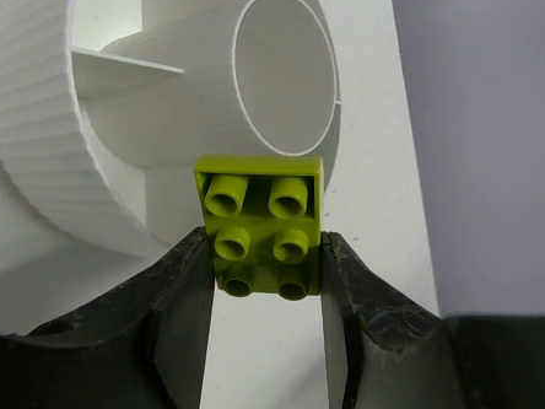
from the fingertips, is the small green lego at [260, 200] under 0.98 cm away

No

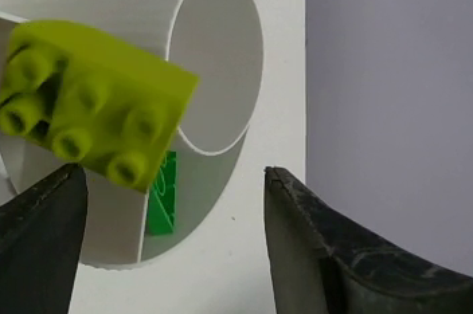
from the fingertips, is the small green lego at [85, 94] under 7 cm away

Yes

